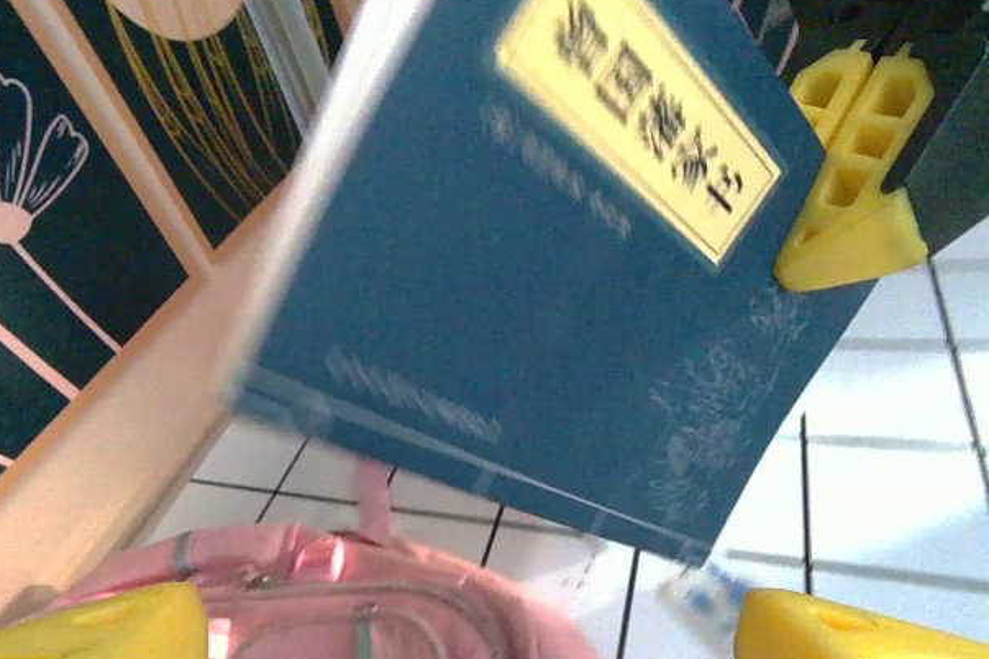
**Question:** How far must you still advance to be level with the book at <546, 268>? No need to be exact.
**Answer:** That'd be 8 cm.

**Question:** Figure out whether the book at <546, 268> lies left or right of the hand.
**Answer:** From what I can see, right.

